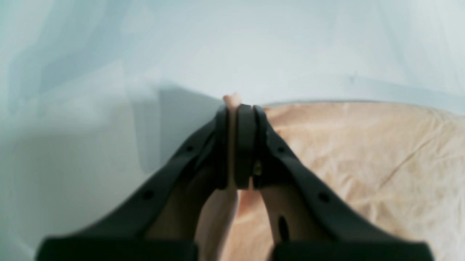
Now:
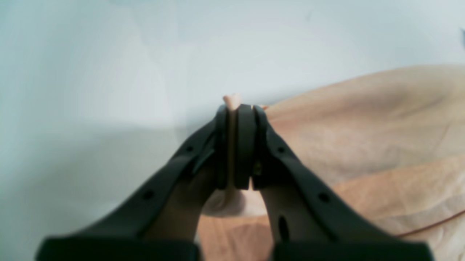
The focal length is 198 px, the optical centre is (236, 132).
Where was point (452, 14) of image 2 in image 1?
out of view
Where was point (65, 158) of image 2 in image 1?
out of view
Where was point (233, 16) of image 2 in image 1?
[267, 28]
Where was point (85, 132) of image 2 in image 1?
out of view
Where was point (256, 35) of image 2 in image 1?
[293, 71]
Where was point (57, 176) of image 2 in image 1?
out of view
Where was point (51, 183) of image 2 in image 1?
out of view
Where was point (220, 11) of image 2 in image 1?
[248, 12]
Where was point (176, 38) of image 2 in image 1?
[166, 33]
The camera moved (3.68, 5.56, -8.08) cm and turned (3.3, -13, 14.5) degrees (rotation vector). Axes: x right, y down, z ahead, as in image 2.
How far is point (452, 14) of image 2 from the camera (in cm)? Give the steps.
Same point in image 1: out of view, so can't triangulate
Depth ≈ 22.4 cm
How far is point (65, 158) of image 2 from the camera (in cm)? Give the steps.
Same point in image 1: out of view, so can't triangulate
Depth ≈ 17.6 cm
